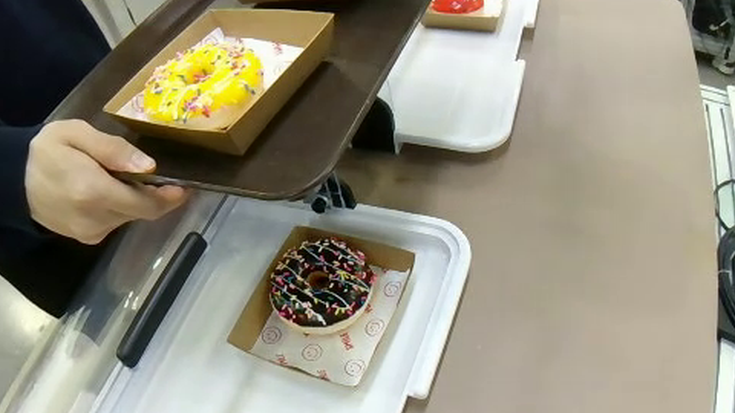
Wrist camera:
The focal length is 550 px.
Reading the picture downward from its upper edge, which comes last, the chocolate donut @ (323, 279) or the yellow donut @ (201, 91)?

the chocolate donut

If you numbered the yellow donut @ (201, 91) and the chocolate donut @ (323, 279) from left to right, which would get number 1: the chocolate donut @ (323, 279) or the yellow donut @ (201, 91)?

the yellow donut

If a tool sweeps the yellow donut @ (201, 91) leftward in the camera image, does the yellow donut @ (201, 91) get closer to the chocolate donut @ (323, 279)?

no

